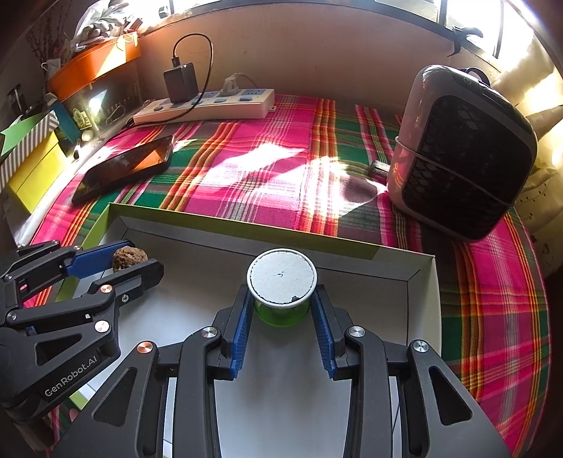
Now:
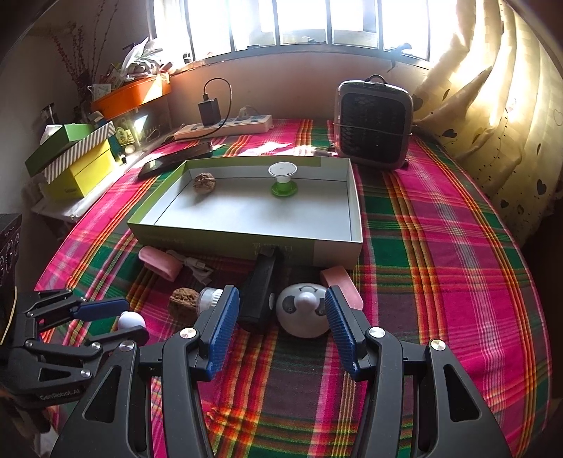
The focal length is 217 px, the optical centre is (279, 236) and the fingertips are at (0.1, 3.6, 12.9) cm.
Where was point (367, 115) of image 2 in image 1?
[467, 149]
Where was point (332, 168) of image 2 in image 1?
[393, 263]
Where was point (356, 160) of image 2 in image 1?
[421, 219]
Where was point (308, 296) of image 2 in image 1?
out of view
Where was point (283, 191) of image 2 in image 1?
[282, 315]
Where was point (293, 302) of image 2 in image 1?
out of view
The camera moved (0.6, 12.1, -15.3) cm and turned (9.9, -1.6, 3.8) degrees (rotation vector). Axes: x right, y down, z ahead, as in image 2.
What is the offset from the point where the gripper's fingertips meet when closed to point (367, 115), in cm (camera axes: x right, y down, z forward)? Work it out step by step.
In image 1: (467, 149)
Lens distortion: too large to triangulate
Estimated depth: about 25.1 cm
Right of the camera: about 12.2 cm
Down from the camera: about -16.8 cm
From the fingertips = (right, down, depth) - fingertips = (12.2, -16.8, 25.1) - (0.1, 3.6, 12.9) = (12.1, -20.4, 12.2) cm
If I closed now, would that point be between the fingertips? no
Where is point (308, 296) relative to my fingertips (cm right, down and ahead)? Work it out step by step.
In image 1: out of view, so can't triangulate
Estimated depth: about 14.4 cm
Right of the camera = (x - centre x) * depth / focal length = (308 - 279) * 14.4 / 217 = 1.9 cm
Down from the camera = (y - centre y) * depth / focal length = (296 - 236) * 14.4 / 217 = 4.0 cm
From the fingertips = (right, down, depth) - fingertips = (1.9, 4.0, 14.4) - (0.1, 3.6, 12.9) = (1.8, 0.4, 1.5) cm
If I closed now, would that point be between the fingertips? maybe
